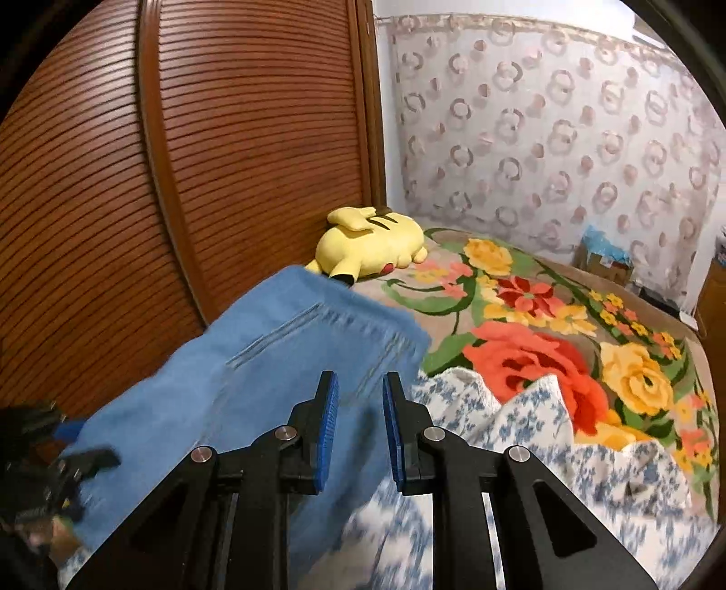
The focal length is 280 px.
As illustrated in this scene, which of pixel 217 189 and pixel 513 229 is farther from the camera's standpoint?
pixel 513 229

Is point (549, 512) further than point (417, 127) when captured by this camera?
No

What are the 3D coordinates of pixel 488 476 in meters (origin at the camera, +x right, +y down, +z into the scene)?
(0.033, 0.043, 0.060)

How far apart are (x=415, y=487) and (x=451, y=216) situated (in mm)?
1723

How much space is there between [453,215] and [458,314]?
1148mm

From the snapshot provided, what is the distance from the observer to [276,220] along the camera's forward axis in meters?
0.711

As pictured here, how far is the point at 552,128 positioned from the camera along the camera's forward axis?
3.149ft

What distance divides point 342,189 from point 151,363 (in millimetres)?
760

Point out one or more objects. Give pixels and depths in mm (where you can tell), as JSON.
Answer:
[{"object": "yellow plush toy", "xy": [372, 248], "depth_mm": 737}, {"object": "blue denim pants", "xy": [254, 372]}, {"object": "slatted wooden wardrobe", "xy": [182, 182], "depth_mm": 464}]

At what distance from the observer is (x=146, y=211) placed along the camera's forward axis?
0.420m

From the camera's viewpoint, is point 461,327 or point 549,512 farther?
point 461,327

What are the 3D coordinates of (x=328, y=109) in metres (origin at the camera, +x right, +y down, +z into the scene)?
(-0.097, -0.613, 0.711)

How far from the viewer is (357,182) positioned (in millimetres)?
939

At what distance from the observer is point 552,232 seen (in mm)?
1257

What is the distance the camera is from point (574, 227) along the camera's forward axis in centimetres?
116.3

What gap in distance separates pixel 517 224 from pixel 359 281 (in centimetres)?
114.8

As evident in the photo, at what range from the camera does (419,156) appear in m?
1.476

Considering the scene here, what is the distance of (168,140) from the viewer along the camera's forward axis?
15.69 inches
